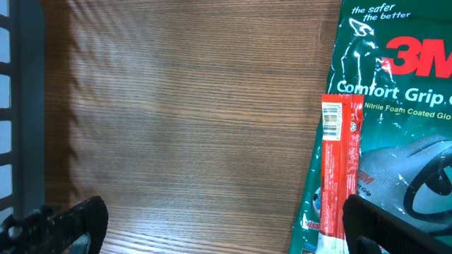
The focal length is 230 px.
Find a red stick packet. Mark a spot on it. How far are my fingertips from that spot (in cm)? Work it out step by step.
Where the fingertips would meet: pixel (224, 208), depth: about 9.5 cm
Red stick packet: pixel (341, 105), depth: about 19.1 cm
Forward = object depth - fingertip depth = 19.1 - 9.5 = 9.6 cm
Right of the fingertips: about 9.7 cm
Down from the fingertips: about -5.2 cm
Straight-line distance = sqrt(forward^2 + right^2 + down^2) = sqrt(9.6^2 + 9.7^2 + (-5.2)^2) = 14.6 cm
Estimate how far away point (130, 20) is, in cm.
22.2
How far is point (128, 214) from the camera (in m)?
0.23
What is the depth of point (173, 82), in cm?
22.2
